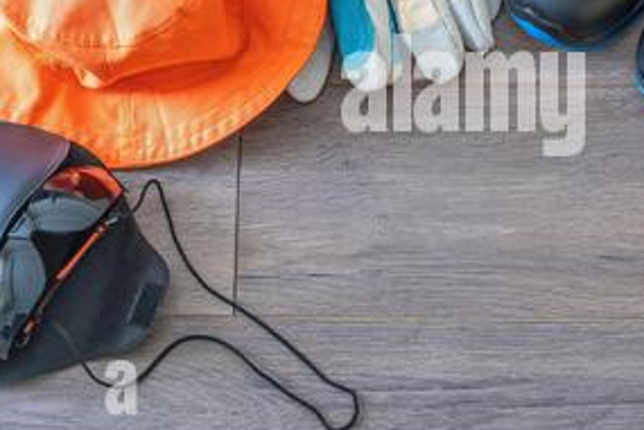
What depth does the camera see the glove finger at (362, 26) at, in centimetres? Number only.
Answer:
132.2
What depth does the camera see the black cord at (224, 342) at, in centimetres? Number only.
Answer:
132.0
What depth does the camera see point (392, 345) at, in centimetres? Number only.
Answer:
132.6
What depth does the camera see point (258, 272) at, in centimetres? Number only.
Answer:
133.3
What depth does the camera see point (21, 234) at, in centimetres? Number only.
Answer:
122.6
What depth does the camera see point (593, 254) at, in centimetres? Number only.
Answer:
133.3
